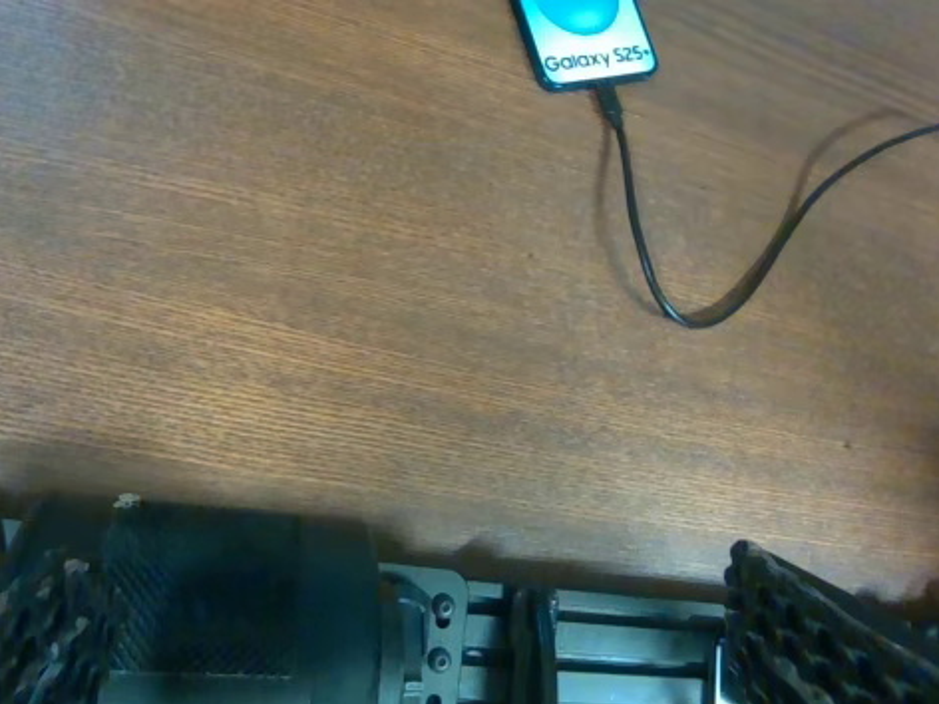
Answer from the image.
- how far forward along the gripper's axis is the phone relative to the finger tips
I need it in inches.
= 12.8
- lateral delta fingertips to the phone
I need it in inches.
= right 3.5
